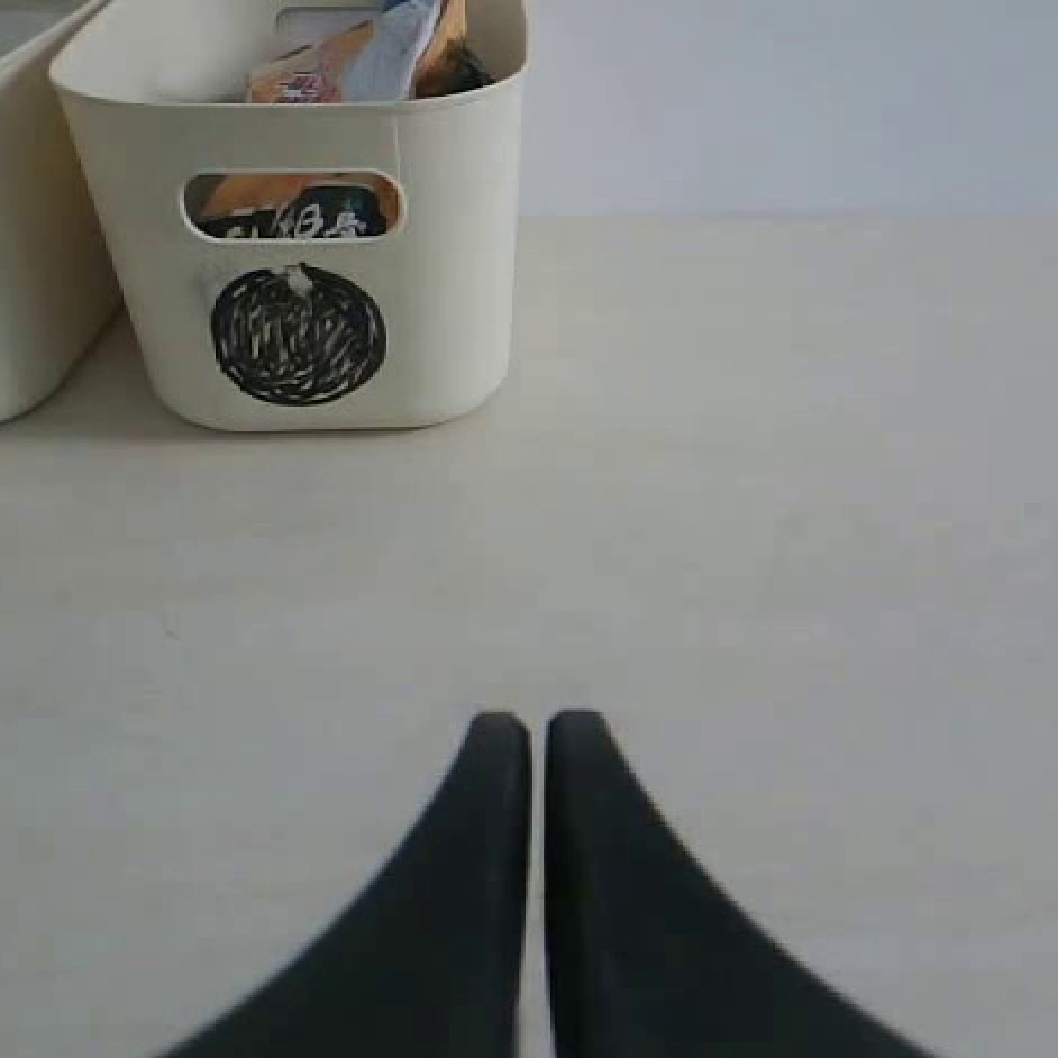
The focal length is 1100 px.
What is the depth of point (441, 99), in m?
0.385
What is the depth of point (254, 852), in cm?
30.8
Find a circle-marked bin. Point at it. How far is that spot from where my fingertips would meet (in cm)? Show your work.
Where the fingertips would meet: pixel (549, 787), depth ≈ 12.0 cm
Circle-marked bin: pixel (380, 331), depth ≈ 44.2 cm
Ahead = object depth − fingertip depth = 44.2 − 12.0 = 32.2 cm
Right of the fingertips ≈ -6.9 cm
Down from the fingertips ≈ -9.6 cm
Straight-line distance = √(ahead² + right² + down²) = √(32.2² + (-6.9)² + (-9.6)²) = 34.3 cm
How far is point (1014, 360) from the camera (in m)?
0.533
